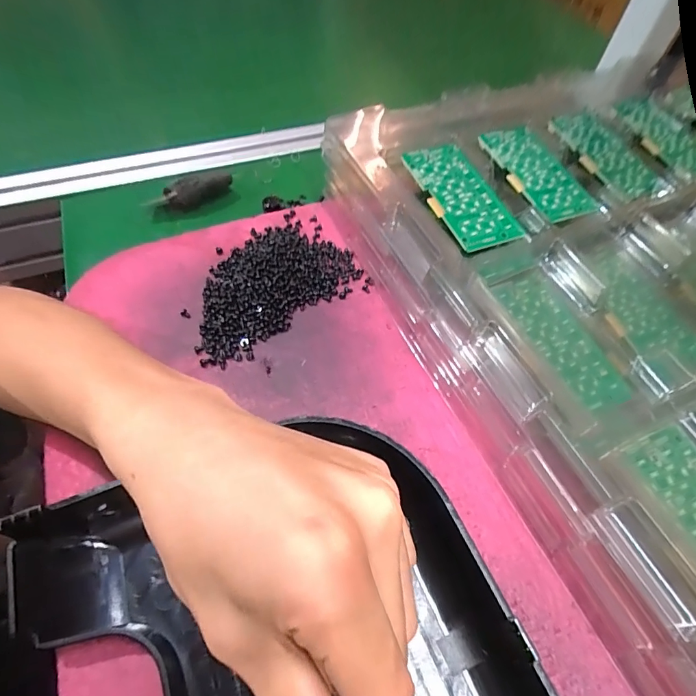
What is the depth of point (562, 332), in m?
0.257
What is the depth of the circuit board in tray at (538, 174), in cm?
31.2
